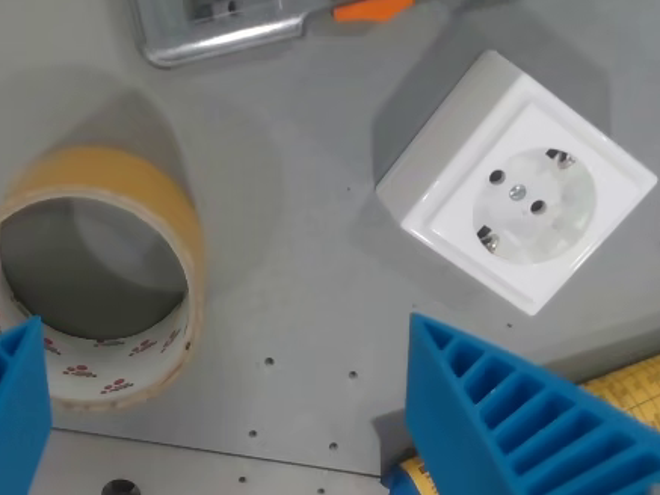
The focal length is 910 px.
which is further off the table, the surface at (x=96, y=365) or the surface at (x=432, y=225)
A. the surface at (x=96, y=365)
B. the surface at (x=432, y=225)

B

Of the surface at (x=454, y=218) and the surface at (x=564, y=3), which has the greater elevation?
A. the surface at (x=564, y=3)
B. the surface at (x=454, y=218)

B

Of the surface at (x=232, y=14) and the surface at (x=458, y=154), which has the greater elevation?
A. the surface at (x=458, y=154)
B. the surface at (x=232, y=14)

A

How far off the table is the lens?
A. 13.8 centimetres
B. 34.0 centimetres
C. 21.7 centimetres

B

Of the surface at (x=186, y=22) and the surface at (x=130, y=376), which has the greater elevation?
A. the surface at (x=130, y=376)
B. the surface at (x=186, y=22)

A

